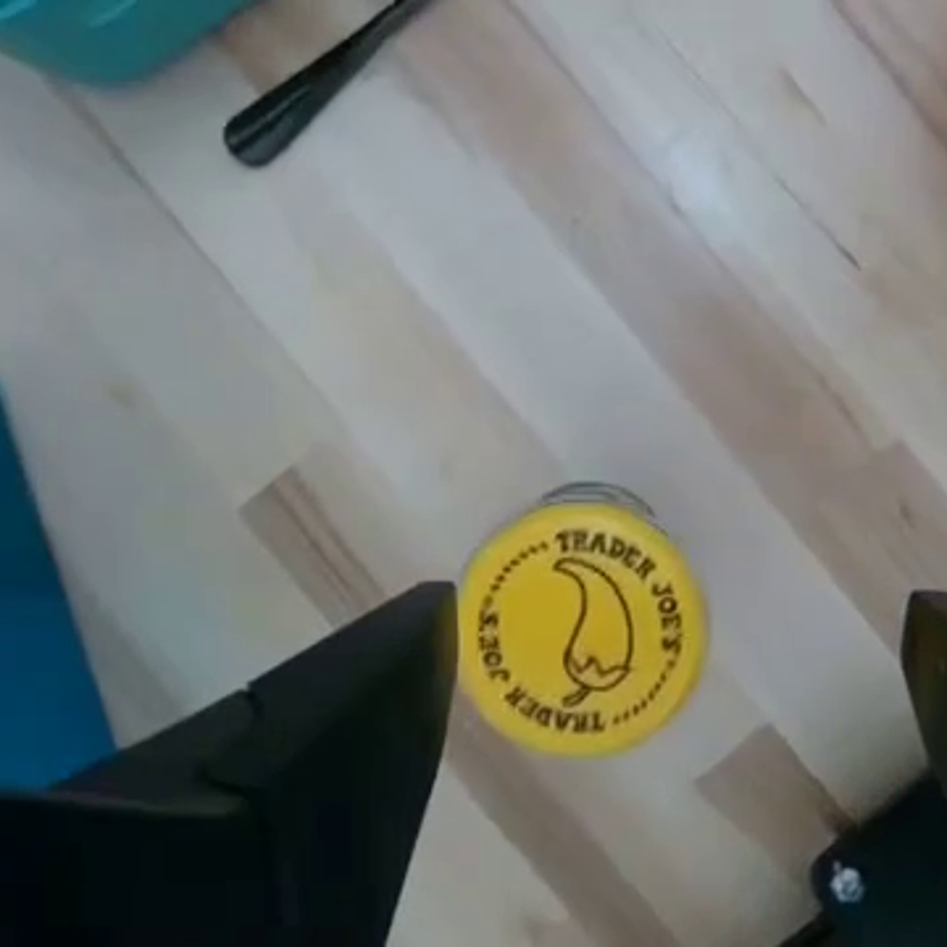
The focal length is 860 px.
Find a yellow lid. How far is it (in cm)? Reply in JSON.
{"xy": [580, 601], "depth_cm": 15.8}
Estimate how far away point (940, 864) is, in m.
0.241
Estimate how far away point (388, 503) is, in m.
0.267
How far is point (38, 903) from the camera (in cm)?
3.8
